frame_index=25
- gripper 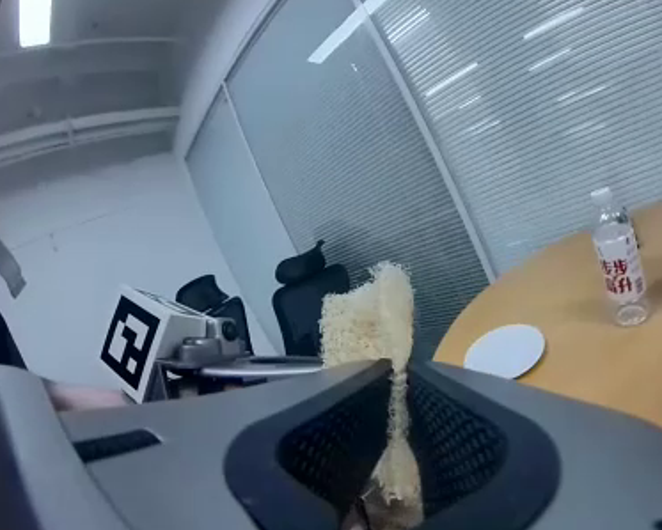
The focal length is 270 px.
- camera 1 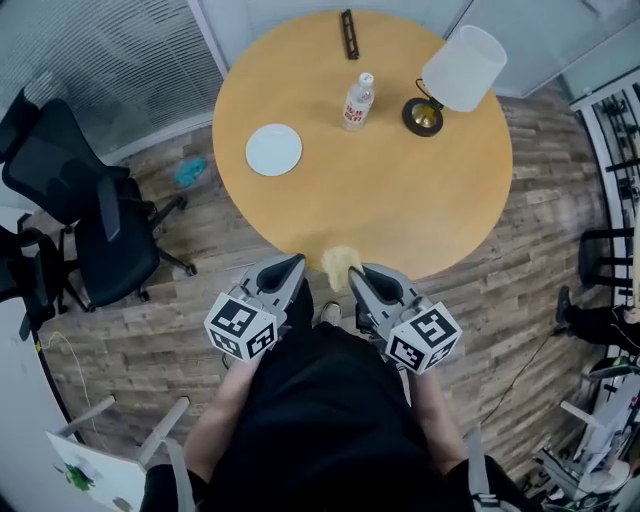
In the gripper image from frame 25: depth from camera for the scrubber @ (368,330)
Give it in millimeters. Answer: 118 mm.
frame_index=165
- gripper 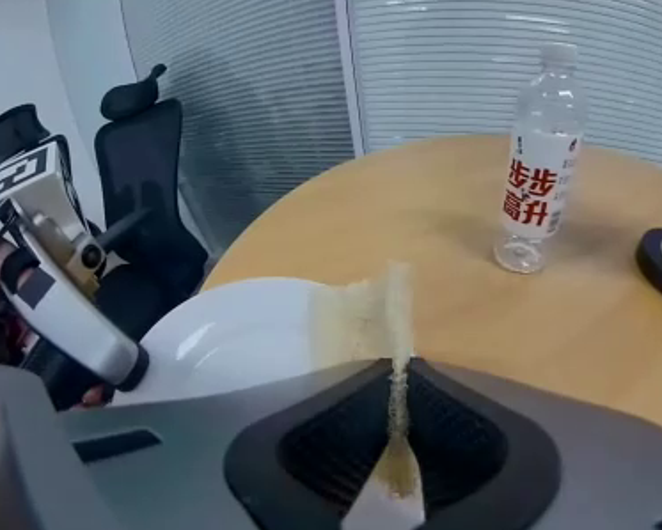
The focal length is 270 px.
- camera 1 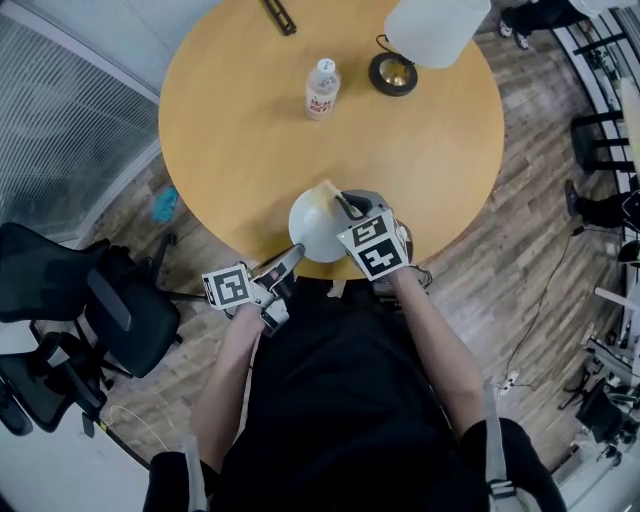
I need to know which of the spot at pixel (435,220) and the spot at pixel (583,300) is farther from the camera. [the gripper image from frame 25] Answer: The spot at pixel (435,220).
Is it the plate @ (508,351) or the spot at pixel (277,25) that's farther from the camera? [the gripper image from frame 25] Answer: The spot at pixel (277,25).
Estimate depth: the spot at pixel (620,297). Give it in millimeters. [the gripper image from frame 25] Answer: 250 mm.
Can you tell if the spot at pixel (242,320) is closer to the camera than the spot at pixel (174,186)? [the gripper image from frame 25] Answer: Yes.
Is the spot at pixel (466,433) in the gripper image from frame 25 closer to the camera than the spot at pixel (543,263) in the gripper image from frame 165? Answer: Yes.
